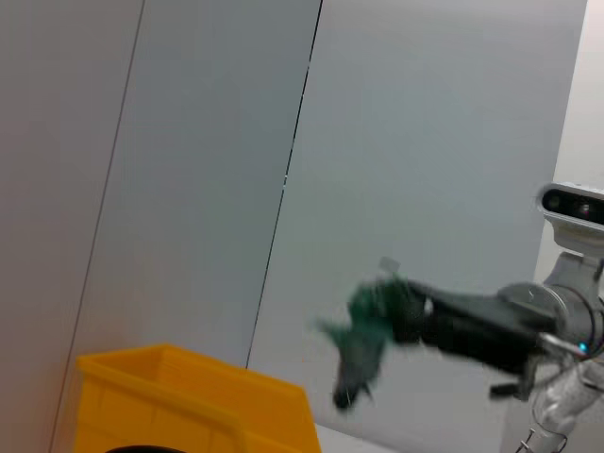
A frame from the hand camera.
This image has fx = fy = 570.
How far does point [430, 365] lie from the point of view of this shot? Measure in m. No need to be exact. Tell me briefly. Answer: Roughly 0.84 m.
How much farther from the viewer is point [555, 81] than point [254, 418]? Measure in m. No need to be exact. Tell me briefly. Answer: 0.22 m.
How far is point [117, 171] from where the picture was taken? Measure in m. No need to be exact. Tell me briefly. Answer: Somewhere near 0.58 m.
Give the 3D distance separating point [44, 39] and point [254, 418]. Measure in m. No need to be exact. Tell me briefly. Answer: Approximately 0.41 m.
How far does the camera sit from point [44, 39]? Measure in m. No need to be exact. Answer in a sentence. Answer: That's 0.48 m.
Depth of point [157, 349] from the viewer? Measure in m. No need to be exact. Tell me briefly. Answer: Looks like 0.64 m.
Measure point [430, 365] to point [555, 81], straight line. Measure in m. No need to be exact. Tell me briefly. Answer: Around 0.44 m, point to point.
